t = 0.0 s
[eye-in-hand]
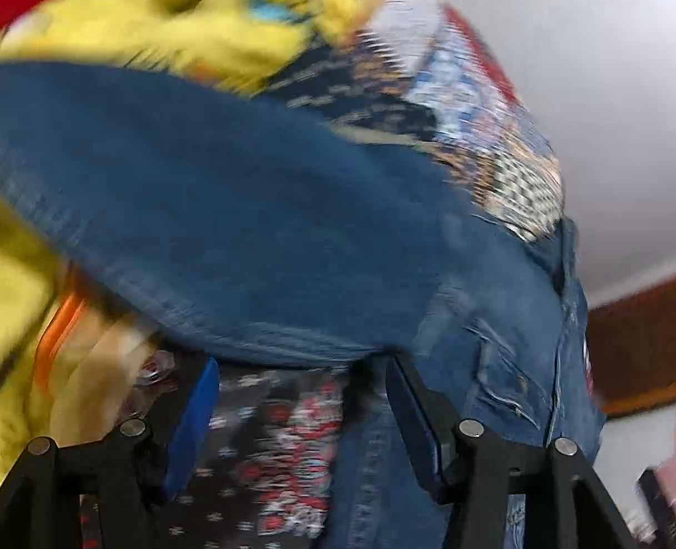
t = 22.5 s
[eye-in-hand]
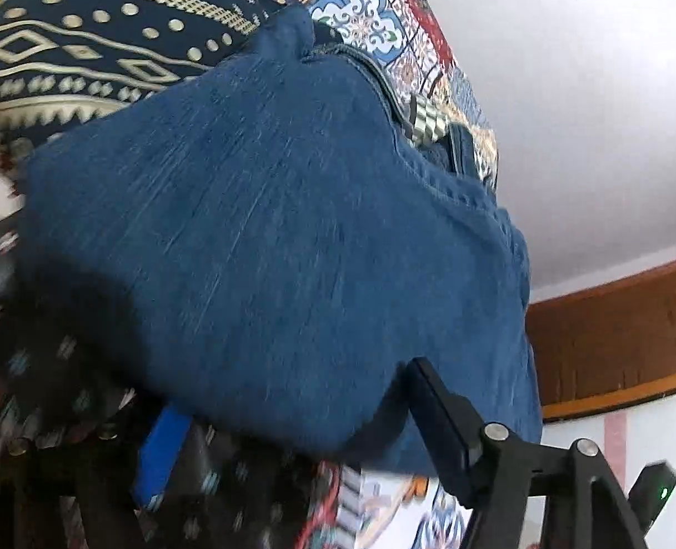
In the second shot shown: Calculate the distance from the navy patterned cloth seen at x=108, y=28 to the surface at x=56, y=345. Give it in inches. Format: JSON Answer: {"result_in": 4.9}
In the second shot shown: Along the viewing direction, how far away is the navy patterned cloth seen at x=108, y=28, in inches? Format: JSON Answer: {"result_in": 3.4}
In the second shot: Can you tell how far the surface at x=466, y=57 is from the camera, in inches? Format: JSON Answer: {"result_in": 42.1}
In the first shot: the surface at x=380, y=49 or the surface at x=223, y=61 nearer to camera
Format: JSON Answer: {"result": "surface at x=223, y=61"}
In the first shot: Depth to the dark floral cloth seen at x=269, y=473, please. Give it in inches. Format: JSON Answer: {"result_in": 5.5}
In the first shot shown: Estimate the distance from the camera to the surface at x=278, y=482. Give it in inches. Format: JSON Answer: {"result_in": 5.6}
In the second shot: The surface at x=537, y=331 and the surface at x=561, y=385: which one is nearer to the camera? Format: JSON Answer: {"result": "surface at x=561, y=385"}
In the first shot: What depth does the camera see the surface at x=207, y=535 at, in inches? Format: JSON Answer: {"result_in": 4.5}
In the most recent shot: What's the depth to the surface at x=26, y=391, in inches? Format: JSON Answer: {"result_in": 2.3}
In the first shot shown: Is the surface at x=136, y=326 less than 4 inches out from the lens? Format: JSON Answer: {"result": false}
